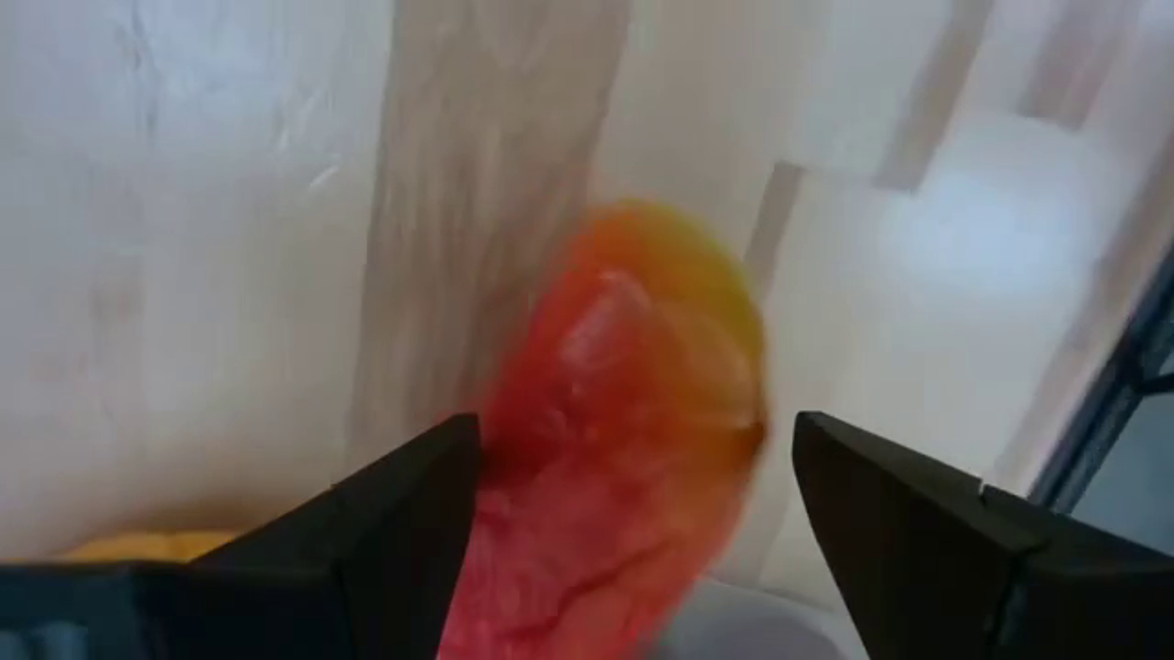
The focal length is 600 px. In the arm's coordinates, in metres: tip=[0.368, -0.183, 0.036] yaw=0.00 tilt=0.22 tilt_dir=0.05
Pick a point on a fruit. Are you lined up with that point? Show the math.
Fruit: at (631, 404)
Where the gripper would land: (636, 423)
Gap right in the picture ≈ -0.001 m
Gap up in the picture ≈ 0.004 m
Picture right, in the arm's axes = (cos(yaw), sin(yaw)) = (cos(0.00), sin(0.00)) = (1.000, 0.000)
Picture up, in the arm's axes = (-sin(yaw), cos(yaw)) = (0.000, 1.000)
Move = gap right × picture right + gap up × picture up = -0.001 × (1.000, 0.000) + 0.004 × (0.000, 1.000) = (-0.001, 0.004) m
Target = tip + move = (0.368, -0.183) + (-0.001, 0.004) = (0.367, -0.179) m
Length of the move = √((-0.001)² + 0.004²) = 0.004 m
Lined up (within 0.02 m)? 0.004 < 0.02, so yes
